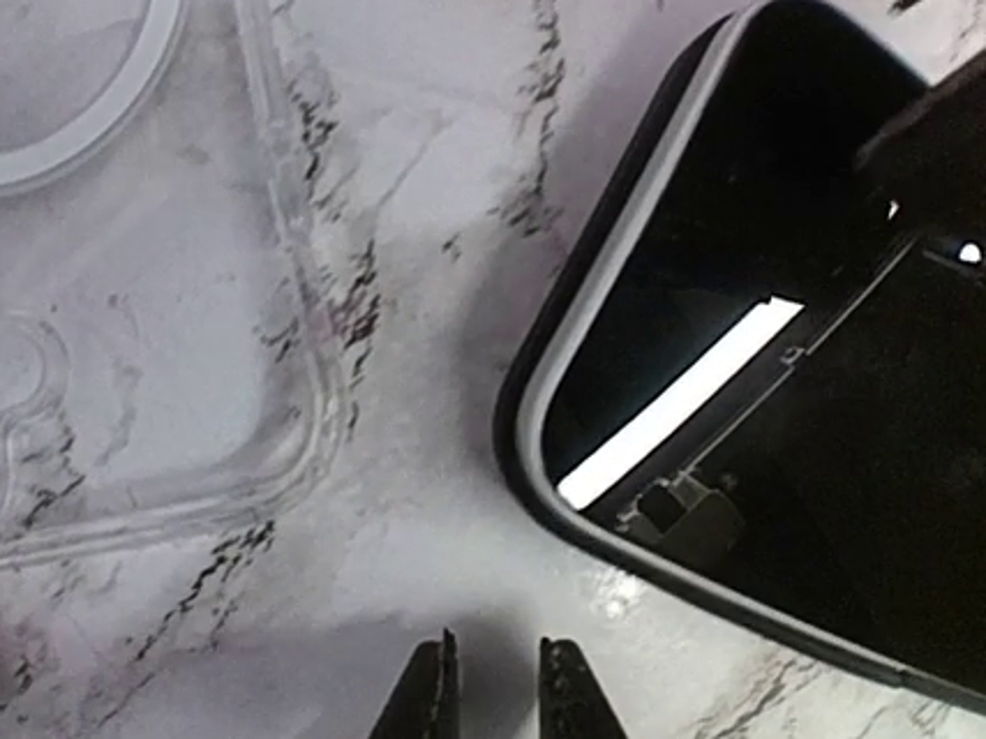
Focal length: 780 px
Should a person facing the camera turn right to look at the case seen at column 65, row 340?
Yes.
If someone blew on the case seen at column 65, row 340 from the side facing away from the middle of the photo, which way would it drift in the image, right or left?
Right.
